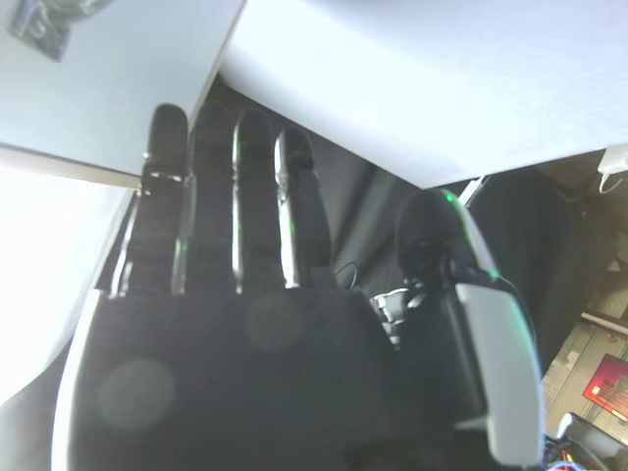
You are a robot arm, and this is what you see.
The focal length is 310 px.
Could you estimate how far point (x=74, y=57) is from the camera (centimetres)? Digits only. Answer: 17.5
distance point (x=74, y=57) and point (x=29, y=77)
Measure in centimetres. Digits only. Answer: 3.0
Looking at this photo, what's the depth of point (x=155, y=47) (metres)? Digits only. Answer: 0.229
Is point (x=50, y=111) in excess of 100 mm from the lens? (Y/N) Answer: Y.
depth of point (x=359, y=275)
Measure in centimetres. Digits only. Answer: 89.2
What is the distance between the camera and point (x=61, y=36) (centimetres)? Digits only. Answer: 16.1
